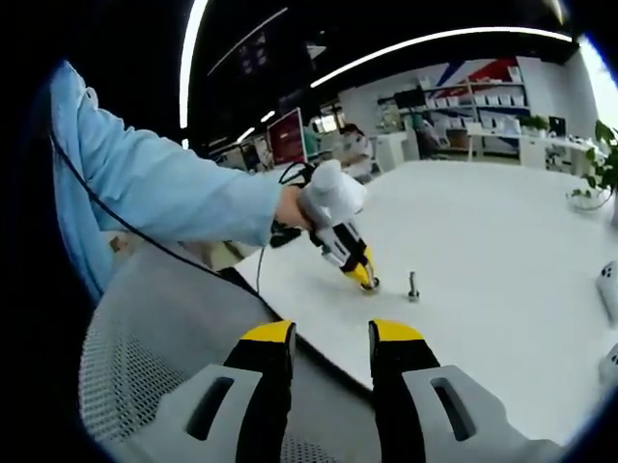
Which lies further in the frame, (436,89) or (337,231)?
(436,89)

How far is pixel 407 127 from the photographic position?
385.5 centimetres

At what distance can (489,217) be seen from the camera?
1.389ft

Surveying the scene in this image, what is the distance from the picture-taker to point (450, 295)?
285 mm

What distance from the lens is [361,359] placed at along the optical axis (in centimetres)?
24.6

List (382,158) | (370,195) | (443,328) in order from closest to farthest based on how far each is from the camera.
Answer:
(443,328) < (370,195) < (382,158)

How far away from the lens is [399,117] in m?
4.208

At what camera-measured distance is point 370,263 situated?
1.136ft

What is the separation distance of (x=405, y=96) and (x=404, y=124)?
744 millimetres

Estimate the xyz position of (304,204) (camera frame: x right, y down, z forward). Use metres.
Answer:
(-0.026, -0.038, 0.270)

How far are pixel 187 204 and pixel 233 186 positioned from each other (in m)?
0.068

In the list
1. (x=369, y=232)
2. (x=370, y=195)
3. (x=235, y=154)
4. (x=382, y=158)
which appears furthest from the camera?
(x=235, y=154)

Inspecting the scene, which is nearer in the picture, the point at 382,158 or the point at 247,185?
the point at 247,185

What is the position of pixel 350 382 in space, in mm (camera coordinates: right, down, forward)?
(34, 200, 218)

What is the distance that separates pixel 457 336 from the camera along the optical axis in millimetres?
218

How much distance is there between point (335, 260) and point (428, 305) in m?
0.172

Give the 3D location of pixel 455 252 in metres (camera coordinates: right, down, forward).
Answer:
(0.279, 0.042, 0.371)

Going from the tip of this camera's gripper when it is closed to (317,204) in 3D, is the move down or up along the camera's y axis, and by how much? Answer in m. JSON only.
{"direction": "up", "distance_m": 0.091}

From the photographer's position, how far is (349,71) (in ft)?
15.370

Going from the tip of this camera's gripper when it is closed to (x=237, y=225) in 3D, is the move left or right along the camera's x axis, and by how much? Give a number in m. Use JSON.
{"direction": "left", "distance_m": 0.132}

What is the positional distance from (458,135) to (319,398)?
6045 mm

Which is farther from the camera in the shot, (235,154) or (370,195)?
(235,154)

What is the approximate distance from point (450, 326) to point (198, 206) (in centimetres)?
39.0

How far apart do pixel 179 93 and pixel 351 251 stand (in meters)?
4.408

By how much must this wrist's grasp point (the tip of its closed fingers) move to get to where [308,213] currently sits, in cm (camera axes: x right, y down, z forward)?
(-3.2, -8.1, 14.8)

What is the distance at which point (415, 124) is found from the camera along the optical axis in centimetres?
378.3

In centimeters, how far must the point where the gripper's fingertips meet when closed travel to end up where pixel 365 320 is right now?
20.9
